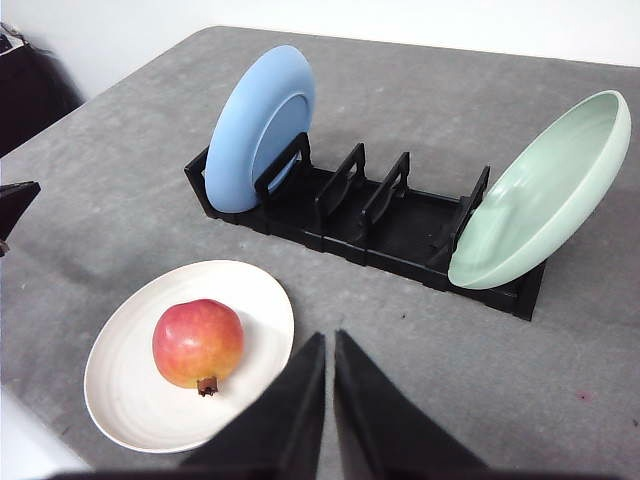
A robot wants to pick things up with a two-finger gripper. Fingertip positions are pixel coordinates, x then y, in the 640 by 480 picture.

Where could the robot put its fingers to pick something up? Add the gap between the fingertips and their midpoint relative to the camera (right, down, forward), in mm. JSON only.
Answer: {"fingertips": [[163, 382], [226, 301]], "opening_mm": 90, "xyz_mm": [-120, 92, 412]}

